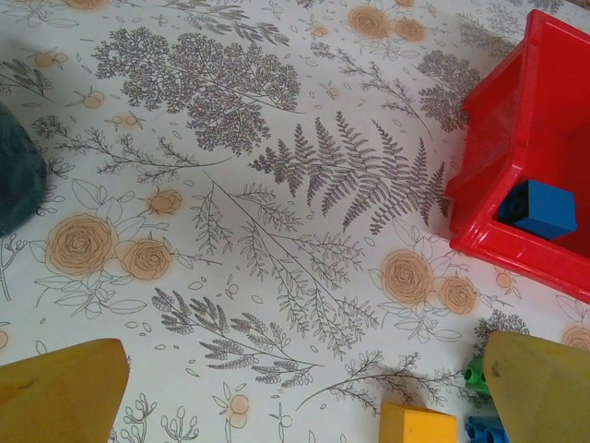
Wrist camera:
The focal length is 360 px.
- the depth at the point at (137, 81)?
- In camera coordinates, the point at (137, 81) has a depth of 26.6 cm.
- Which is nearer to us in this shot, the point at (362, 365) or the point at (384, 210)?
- Between the point at (362, 365) and the point at (384, 210), the one that comes first in depth is the point at (362, 365).
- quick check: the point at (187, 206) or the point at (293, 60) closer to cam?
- Of the point at (293, 60) and the point at (187, 206), the one nearer the lens is the point at (187, 206).
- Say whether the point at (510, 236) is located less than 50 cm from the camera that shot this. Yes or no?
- Yes
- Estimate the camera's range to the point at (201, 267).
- In this image, the depth of the point at (201, 267) is roughly 23.1 cm.
